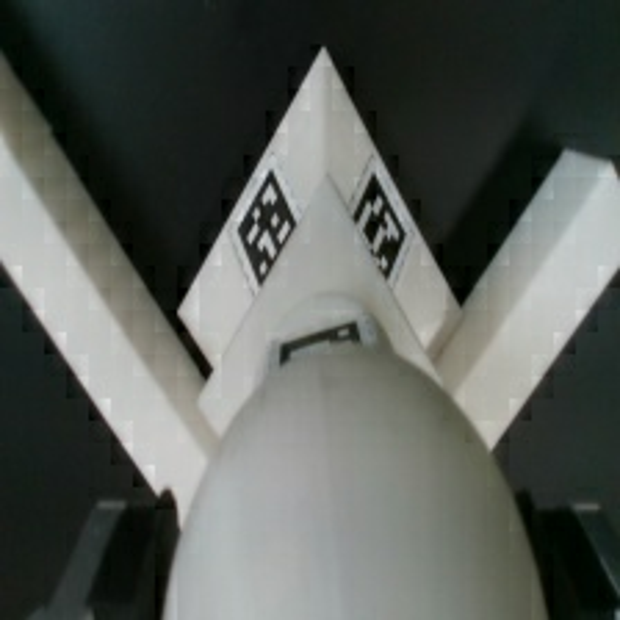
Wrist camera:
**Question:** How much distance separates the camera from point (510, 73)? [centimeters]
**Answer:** 18.1 centimeters.

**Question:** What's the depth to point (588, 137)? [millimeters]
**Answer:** 185 millimeters.

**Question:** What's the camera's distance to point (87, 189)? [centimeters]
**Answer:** 18.8 centimeters.

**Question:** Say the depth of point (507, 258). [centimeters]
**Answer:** 18.3 centimeters.

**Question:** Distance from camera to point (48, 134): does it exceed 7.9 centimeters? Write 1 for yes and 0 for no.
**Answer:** 1

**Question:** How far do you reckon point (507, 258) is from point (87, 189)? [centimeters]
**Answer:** 17.9 centimeters.

